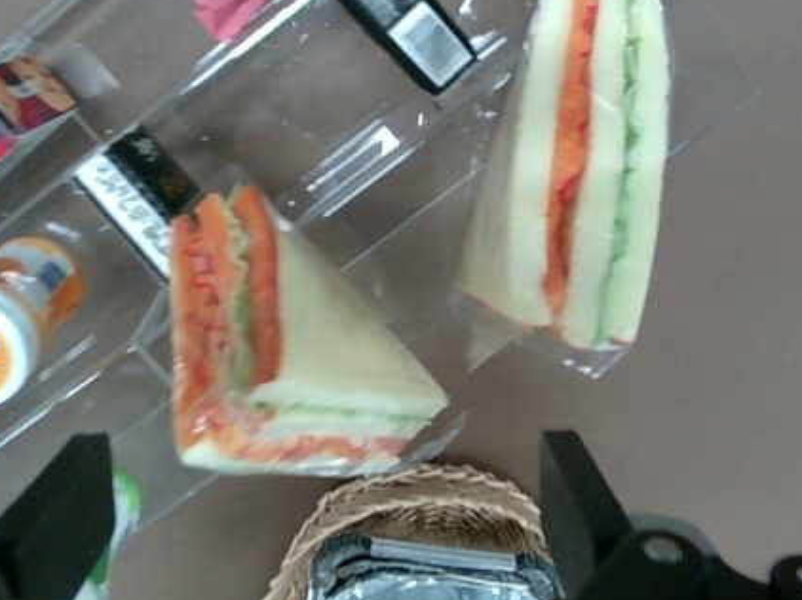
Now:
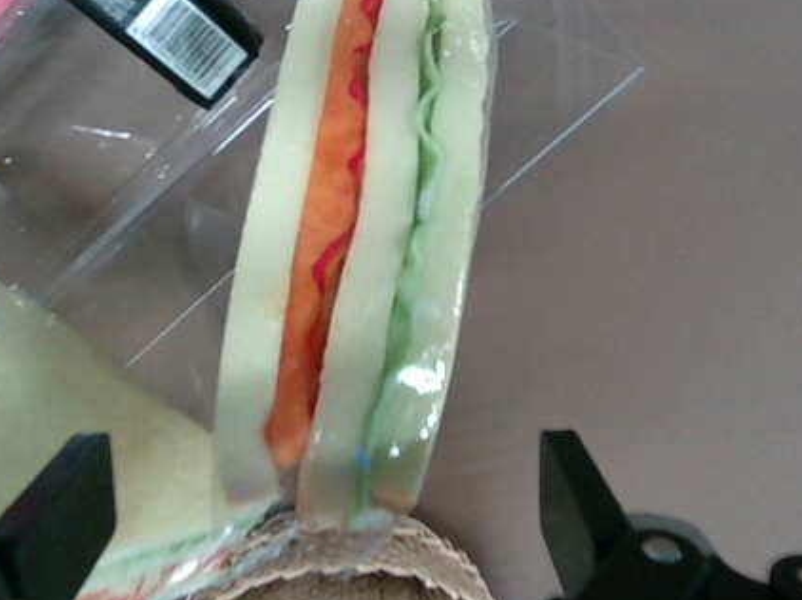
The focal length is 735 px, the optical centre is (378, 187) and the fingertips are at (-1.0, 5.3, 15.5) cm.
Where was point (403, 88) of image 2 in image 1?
[614, 81]
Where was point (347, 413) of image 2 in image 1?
[590, 281]
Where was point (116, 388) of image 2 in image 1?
[358, 296]
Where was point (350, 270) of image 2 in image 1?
[586, 194]
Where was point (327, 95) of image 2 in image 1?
[564, 82]
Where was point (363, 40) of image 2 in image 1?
[586, 48]
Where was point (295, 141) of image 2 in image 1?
[545, 109]
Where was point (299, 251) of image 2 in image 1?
[552, 180]
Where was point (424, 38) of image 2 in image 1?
[626, 50]
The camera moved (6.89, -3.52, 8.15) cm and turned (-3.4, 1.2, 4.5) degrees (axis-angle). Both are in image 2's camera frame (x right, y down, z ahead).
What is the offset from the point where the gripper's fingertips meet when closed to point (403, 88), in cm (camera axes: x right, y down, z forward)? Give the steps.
In image 1: (614, 81)
Lens distortion: small
Corrected for the turn = (614, 81) rotated by (3.4, -1.2, -4.5) degrees = (589, 19)
Parallax in x = 589 - 403 = 186 px
Pixels from centre = 589 - 378 = 211 px
Depth = (focal length * move right - pixels from centre * move ahead) / parallax = (735 * 6.89 - 211 * 8.15) / 186 = (5064.15 - 1719.65) / 186 = 3344.5 / 186 = 18.0 cm
Right of the camera = (x - centre x) * depth / focal length = (403 - 378) * 18.0 / 735 = 0.6 cm
Down from the camera = (y - centre y) * depth / focal length = (88 - 187) * 18.0 / 735 = -2.4 cm
From the fingertips = (right, down, depth) - fingertips = (0.6, -2.4, 18.0) - (-1.0, 5.3, 15.5) = (1.6, -7.7, 2.5) cm
Between the fingers? no
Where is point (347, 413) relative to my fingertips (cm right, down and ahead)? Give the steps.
In image 1: (590, 281)
Lens distortion: small
Corrected for the turn = (590, 281) rotated by (3.4, -1.2, -4.5) degrees = (577, 220)
Parallax in x = 577 - 347 = 230 px
Pixels from centre = 577 - 378 = 199 px
Depth = (focal length * move right - pixels from centre * move ahead) / parallax = (735 * 6.89 - 199 * 8.15) / 230 = (5064.15 - 1621.85) / 230 = 3442.3 / 230 = 15.0 cm
Right of the camera = (x - centre x) * depth / focal length = (347 - 378) * 15.0 / 735 = -0.6 cm
Down from the camera = (y - centre y) * depth / focal length = (413 - 187) * 15.0 / 735 = 4.6 cm
From the fingertips = (right, down, depth) - fingertips = (-0.6, 4.6, 15.0) - (-1.0, 5.3, 15.5) = (0.4, -0.7, -0.5) cm
Between the fingers? yes
